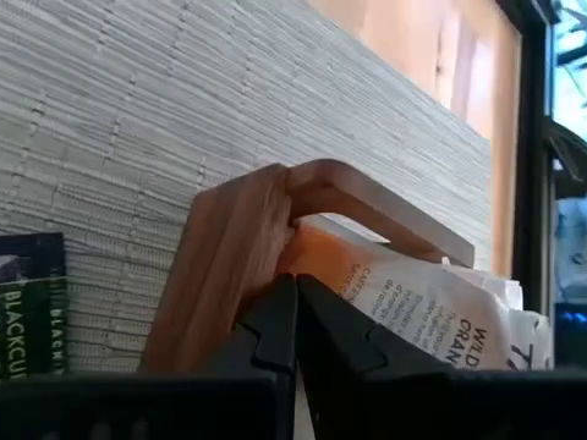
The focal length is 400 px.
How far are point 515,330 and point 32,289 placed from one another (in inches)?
4.87

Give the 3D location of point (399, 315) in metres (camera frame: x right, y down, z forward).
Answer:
(0.027, 0.024, 0.103)

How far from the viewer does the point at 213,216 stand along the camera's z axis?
0.116 metres

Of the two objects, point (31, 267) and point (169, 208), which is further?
point (169, 208)

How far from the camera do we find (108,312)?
11.1cm

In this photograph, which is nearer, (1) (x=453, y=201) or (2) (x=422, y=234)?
(2) (x=422, y=234)

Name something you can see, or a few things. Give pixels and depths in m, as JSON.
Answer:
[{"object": "small wooden tray", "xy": [230, 249], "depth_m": 0.103}]

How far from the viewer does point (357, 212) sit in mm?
109

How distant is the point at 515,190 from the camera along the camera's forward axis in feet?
0.978

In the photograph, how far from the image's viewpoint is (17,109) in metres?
0.101

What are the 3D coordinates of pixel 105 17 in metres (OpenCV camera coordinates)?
(-0.058, -0.063, 0.119)

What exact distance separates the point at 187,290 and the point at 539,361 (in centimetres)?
9.2

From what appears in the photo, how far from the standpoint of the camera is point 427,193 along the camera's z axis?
22.2cm

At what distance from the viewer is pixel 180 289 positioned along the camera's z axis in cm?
11.4

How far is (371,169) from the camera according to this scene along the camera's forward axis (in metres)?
0.193

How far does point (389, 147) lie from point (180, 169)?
0.380 ft

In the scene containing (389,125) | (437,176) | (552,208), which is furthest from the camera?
(552,208)
